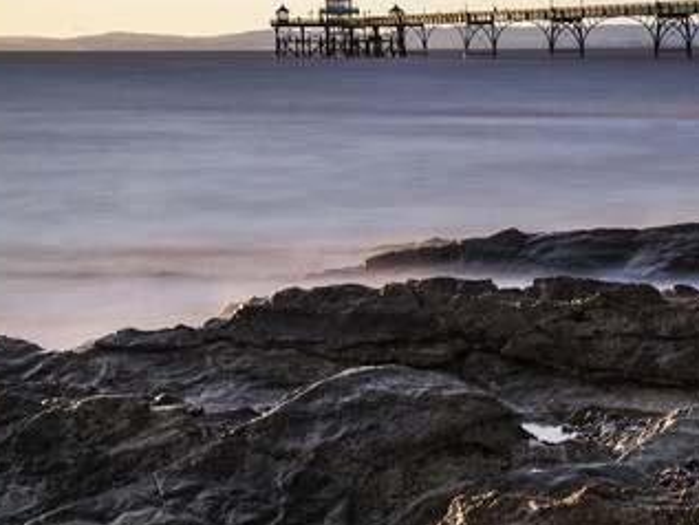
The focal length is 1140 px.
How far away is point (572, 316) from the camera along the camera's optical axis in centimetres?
609

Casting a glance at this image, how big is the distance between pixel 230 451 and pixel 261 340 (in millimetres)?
2076

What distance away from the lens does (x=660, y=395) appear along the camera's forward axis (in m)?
5.50

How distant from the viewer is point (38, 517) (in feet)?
13.7

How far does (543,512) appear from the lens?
127 inches

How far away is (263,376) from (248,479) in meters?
1.89

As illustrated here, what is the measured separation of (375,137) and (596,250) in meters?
16.9

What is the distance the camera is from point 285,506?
13.2 ft

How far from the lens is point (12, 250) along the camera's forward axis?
1332 centimetres

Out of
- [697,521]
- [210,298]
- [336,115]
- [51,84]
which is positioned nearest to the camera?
[697,521]

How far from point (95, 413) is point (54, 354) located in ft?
7.09

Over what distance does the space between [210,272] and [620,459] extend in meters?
7.72

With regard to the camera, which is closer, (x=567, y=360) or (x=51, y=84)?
(x=567, y=360)

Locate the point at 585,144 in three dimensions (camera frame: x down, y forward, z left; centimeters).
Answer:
(-249, 2368, -496)

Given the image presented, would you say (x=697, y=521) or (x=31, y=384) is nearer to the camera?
(x=697, y=521)

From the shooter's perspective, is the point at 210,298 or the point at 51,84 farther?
the point at 51,84

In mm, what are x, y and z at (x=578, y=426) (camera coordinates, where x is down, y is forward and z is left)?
(772, 5257, -1073)

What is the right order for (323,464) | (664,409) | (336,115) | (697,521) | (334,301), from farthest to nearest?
(336,115), (334,301), (664,409), (323,464), (697,521)

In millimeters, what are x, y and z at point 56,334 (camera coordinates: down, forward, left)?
(561, 9216, 2251)

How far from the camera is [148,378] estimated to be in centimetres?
618

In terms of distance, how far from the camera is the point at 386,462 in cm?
413

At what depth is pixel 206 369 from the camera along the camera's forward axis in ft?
20.4

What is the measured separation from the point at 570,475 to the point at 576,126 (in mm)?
24901
